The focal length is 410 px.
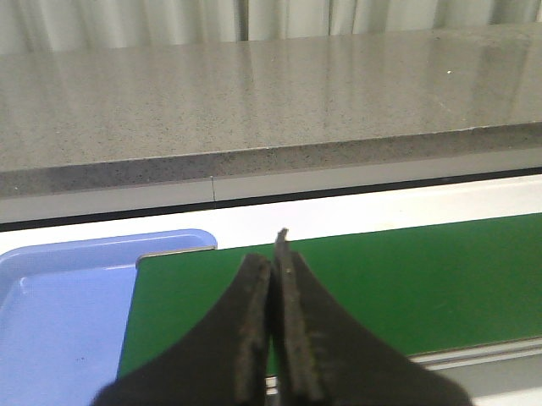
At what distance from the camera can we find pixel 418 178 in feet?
2.09

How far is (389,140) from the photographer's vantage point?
0.58m

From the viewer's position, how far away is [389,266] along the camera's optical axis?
15.86 inches

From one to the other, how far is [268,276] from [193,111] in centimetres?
61.1

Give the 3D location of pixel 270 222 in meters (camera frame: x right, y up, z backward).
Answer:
(-0.002, -0.053, -0.581)

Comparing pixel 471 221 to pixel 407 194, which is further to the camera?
pixel 407 194

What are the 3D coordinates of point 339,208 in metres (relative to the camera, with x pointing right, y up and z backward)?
(0.098, -0.035, -0.601)

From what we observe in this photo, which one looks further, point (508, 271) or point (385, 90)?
point (385, 90)

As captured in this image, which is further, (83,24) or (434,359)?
(83,24)

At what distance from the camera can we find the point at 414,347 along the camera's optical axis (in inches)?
12.91

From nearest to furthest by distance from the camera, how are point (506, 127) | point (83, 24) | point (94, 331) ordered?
point (94, 331) → point (506, 127) → point (83, 24)

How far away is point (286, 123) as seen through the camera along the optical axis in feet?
2.07

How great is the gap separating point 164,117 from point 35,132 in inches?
7.52

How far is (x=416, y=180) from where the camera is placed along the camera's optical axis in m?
0.64

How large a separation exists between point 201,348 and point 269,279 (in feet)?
0.13

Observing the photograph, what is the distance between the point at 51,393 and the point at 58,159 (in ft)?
0.98

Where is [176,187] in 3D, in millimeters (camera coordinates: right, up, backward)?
(-134, -4, -586)

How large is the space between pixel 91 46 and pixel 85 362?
3.032 ft

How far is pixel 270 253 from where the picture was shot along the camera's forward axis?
0.42 m

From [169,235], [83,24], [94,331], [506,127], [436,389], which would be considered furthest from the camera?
[83,24]

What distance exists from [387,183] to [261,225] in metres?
0.21

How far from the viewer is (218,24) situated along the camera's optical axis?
107.5 centimetres

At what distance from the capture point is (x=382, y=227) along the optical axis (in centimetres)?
56.0
